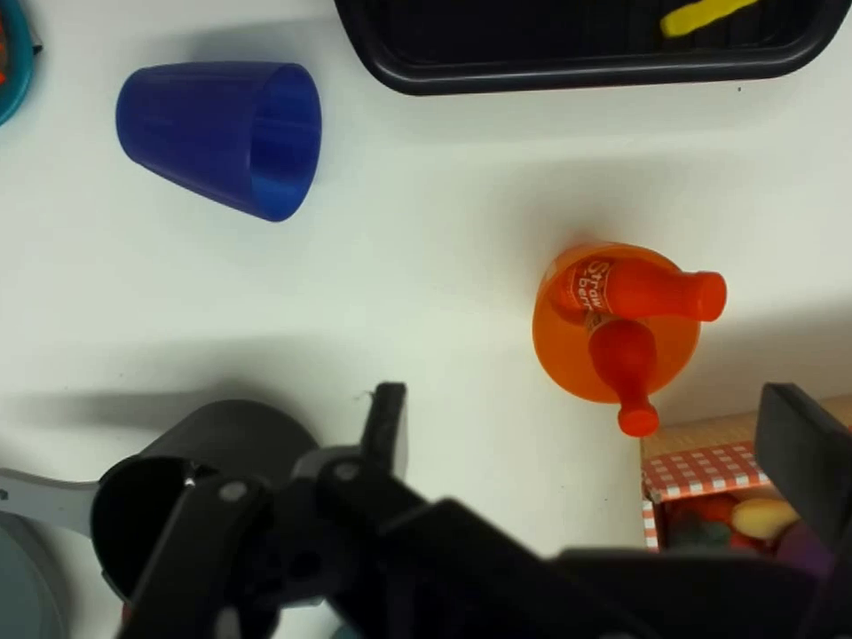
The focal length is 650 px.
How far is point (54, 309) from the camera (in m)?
0.39
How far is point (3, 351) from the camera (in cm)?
40.4
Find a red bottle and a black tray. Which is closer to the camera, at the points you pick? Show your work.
Red bottle: at (622, 343), depth ≈ 30.3 cm
Black tray: at (437, 45), depth ≈ 33.7 cm
Compare the depths: 30.3 < 33.7
Closer to the camera: red bottle
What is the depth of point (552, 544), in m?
0.44
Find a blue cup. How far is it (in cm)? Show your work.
Pixel: (216, 118)
Edges: (121, 142), (319, 142)
Apparent size = 319 - 121 = 198 px
Actual size ≈ 9.6 cm
Depth = focal length × actual size / apparent size = 650 × 9.6 / 198 = 31.5 cm
